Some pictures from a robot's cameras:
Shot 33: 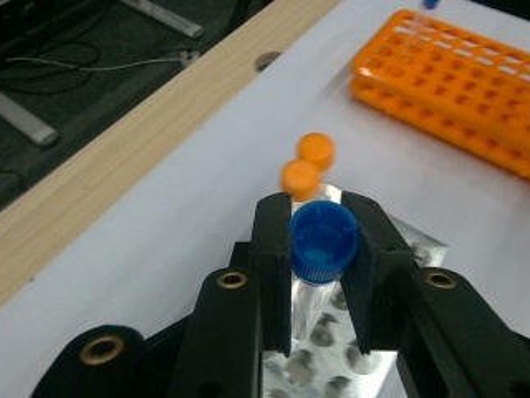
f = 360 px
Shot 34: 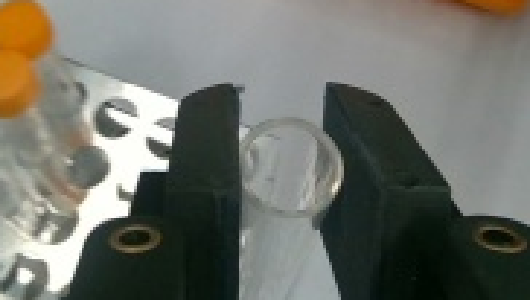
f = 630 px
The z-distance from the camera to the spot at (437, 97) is 35 centimeters.
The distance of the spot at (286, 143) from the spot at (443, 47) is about 29 centimeters.
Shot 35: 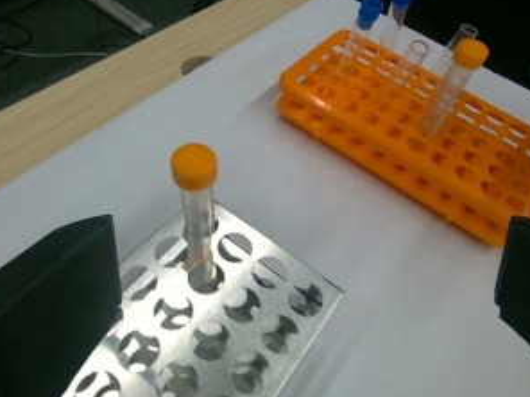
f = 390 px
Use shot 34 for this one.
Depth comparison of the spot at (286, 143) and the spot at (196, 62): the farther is the spot at (196, 62).
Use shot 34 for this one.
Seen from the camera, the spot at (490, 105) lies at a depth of 35 centimeters.
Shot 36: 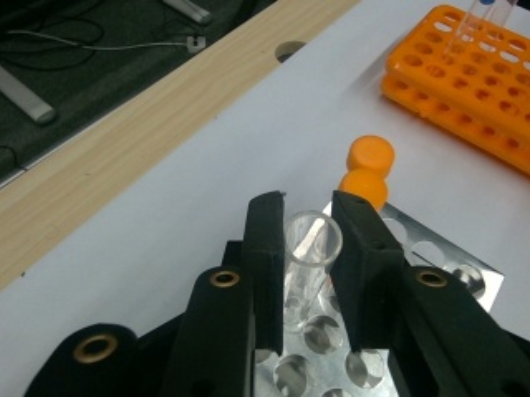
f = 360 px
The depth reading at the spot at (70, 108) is 123 centimeters.
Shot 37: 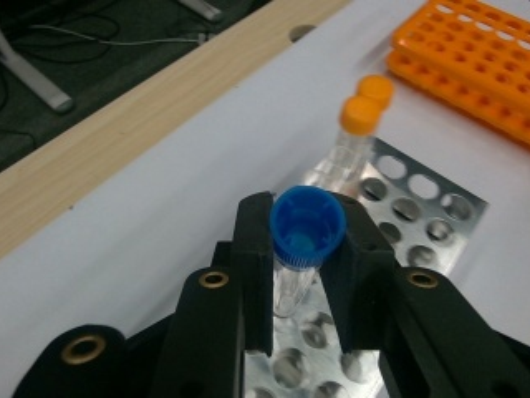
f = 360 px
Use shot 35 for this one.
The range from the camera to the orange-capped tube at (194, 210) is 19 centimeters.
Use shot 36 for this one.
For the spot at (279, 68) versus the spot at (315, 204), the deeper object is the spot at (279, 68).
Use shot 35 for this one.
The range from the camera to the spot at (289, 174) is 34 centimeters.
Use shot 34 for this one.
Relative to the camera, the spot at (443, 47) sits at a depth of 36 centimeters.
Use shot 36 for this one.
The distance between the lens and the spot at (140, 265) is 26 centimeters.
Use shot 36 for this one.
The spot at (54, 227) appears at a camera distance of 30 centimeters.
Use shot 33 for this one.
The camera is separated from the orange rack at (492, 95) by 33 centimeters.
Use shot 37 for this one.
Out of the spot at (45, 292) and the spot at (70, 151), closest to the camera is the spot at (45, 292).
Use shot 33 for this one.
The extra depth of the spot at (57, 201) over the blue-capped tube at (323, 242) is 26 centimeters.
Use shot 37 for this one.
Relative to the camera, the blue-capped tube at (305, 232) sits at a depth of 10 centimeters.
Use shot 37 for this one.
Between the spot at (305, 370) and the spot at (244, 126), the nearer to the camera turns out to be the spot at (305, 370).
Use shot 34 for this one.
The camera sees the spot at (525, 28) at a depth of 37 centimeters.
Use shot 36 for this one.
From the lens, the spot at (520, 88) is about 30 centimeters away.
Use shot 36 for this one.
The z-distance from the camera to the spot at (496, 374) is 5 centimeters.
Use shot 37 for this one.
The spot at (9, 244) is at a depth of 30 centimeters.
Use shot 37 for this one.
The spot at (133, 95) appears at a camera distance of 40 centimeters.
